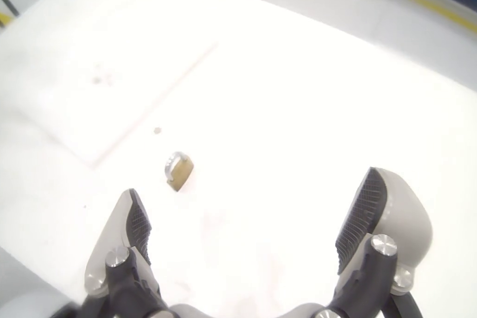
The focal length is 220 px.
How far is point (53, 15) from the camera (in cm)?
39.9
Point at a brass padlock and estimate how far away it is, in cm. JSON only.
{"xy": [178, 167], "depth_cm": 28.4}
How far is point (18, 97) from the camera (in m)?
0.338
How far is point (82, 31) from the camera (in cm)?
38.7
